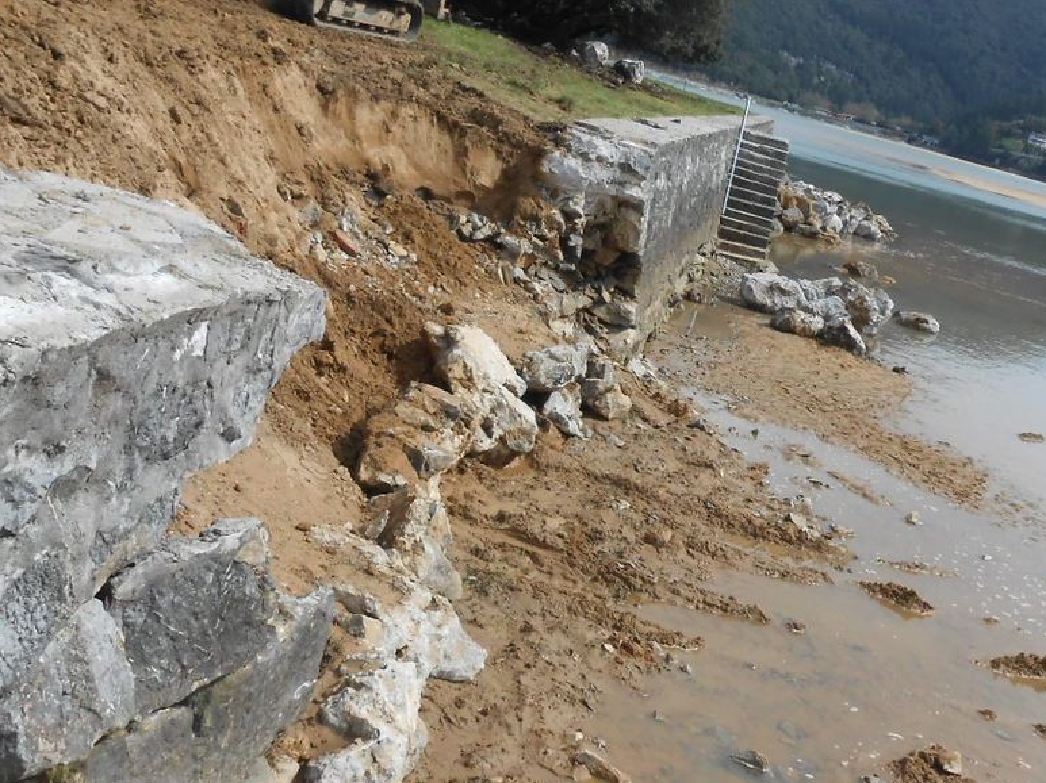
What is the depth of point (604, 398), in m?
8.469
